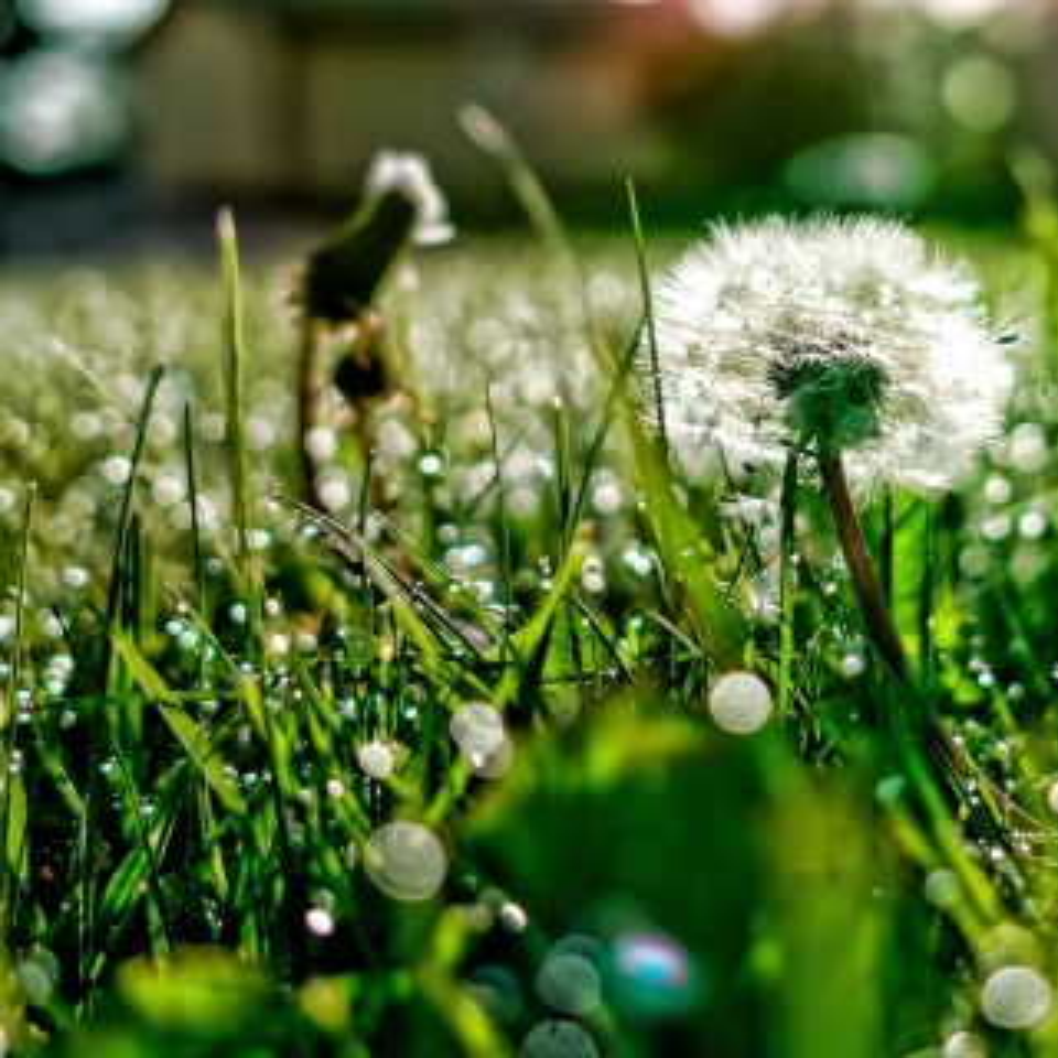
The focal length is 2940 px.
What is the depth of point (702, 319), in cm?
35.9
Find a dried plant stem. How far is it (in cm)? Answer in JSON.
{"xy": [309, 408], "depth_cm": 48.9}
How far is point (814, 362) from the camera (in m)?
0.349
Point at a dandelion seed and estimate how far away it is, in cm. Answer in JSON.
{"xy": [828, 355], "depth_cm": 34.9}
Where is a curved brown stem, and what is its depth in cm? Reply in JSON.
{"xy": [891, 629], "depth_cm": 34.8}
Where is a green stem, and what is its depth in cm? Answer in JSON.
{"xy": [788, 583], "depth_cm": 34.7}
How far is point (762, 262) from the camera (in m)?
0.358
